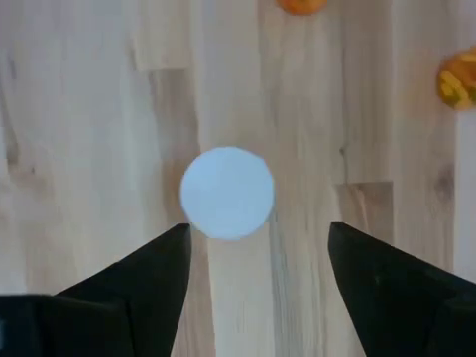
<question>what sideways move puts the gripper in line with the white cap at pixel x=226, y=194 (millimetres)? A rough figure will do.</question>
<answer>About 14 mm to the left.</answer>
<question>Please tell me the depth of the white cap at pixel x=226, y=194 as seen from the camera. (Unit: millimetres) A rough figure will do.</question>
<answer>It's roughly 153 mm from the lens.</answer>
